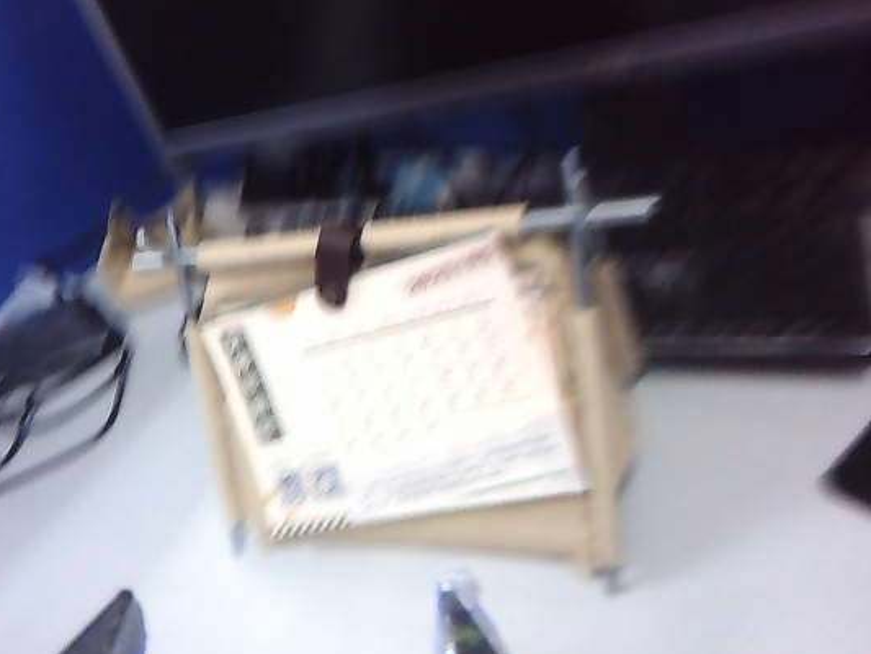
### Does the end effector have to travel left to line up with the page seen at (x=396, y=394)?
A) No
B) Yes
A)

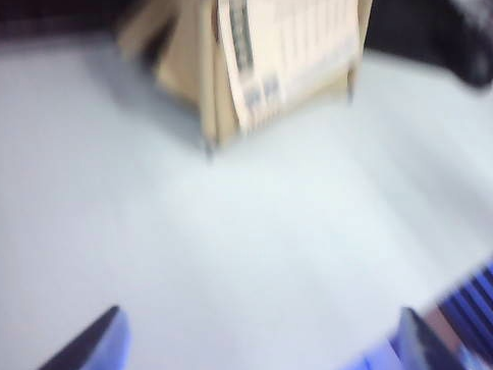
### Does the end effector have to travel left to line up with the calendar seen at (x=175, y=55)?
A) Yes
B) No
A)

